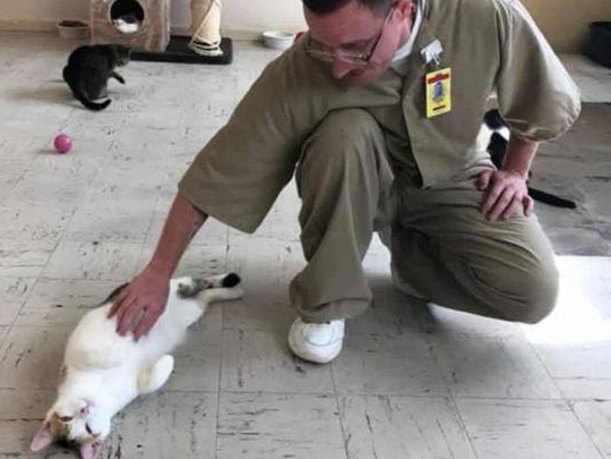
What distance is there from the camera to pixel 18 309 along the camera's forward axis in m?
1.76

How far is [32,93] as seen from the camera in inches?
132

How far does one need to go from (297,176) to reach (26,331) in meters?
0.63

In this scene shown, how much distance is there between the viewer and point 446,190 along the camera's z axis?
166 cm

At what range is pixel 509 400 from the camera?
158 centimetres

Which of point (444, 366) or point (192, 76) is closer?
point (444, 366)

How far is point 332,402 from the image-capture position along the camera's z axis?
5.06 ft

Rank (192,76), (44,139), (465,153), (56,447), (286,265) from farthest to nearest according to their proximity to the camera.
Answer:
1. (192,76)
2. (44,139)
3. (286,265)
4. (465,153)
5. (56,447)

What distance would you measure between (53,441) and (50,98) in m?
2.20

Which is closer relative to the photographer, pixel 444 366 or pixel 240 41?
pixel 444 366

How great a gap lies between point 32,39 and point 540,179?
279 cm

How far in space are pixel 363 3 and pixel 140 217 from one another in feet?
3.64

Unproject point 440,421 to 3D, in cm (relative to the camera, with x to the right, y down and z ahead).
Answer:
(24, 34, 151)

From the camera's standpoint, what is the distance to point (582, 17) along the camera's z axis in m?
4.69

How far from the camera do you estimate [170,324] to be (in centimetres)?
164

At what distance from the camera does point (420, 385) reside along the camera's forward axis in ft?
5.27

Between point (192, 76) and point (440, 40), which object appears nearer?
point (440, 40)

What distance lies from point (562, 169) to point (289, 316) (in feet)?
4.53

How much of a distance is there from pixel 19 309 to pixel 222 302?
1.41ft

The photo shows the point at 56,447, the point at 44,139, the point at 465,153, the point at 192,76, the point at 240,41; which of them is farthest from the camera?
the point at 240,41

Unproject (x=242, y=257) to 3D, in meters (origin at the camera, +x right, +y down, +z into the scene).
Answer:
(-0.15, 0.07, 2.06)

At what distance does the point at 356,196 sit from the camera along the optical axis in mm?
1559

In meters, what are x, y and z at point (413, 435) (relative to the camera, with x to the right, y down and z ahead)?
(0.18, 0.35, 1.47)
